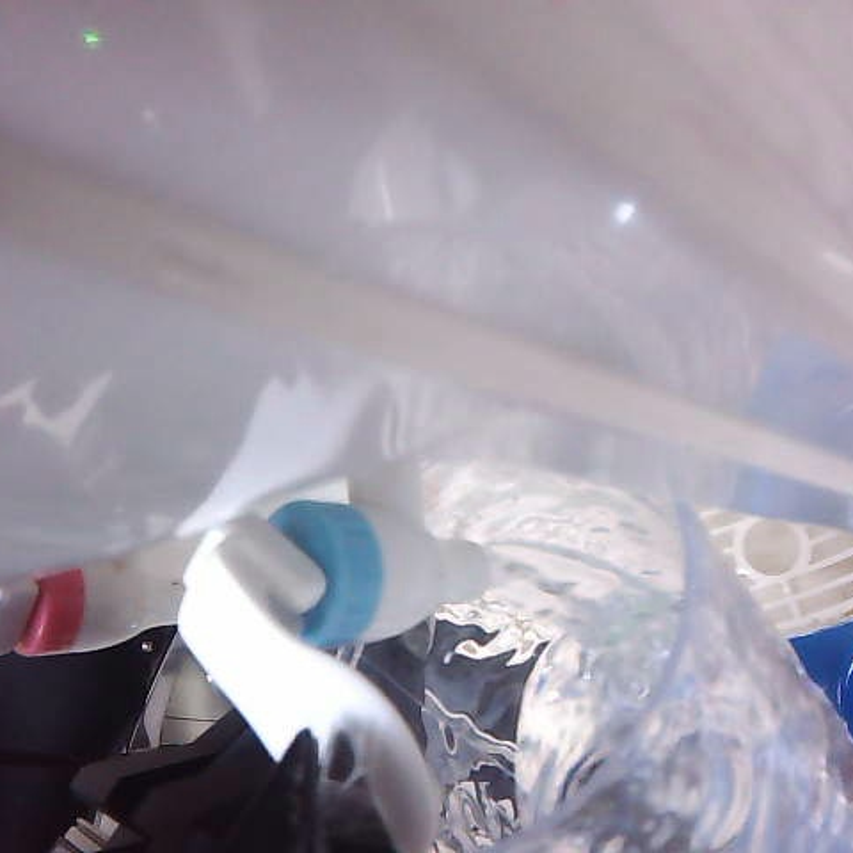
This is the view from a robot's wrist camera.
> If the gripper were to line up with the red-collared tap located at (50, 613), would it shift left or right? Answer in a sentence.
With the gripper as reference, the red-collared tap located at (50, 613) sits to the left.
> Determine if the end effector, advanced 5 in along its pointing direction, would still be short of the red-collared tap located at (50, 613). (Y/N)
N.
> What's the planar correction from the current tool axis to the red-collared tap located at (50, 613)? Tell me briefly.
It's 3.0 in to the left and 2.4 in down.
